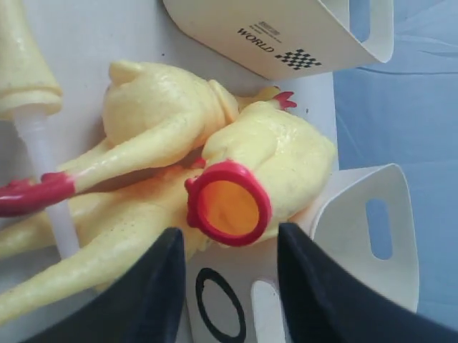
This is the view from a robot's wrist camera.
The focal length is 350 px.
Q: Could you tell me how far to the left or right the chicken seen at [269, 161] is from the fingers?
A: 0.024 metres right
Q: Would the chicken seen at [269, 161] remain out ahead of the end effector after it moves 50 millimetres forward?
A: Yes
